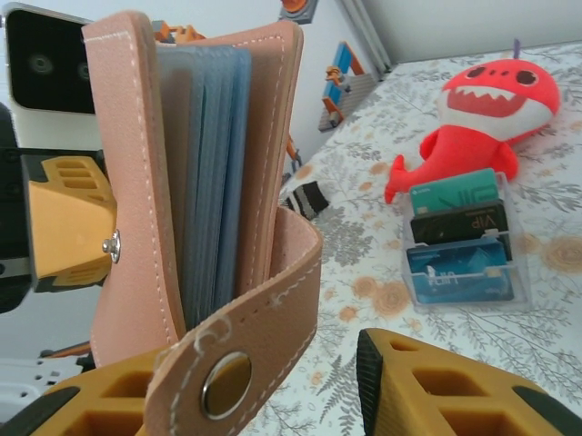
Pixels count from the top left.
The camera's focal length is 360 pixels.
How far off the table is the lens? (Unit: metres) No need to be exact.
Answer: 0.34
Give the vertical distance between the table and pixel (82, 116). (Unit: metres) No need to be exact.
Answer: 0.34
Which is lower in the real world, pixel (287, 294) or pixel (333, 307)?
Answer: pixel (333, 307)
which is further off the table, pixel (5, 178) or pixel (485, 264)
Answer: pixel (5, 178)
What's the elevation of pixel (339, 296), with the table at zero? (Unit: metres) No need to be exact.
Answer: 0.00
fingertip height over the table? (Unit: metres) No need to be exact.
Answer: 0.27
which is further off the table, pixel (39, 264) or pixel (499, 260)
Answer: pixel (39, 264)
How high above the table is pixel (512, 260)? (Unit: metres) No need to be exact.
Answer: 0.04
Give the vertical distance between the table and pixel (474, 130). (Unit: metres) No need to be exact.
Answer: 0.07
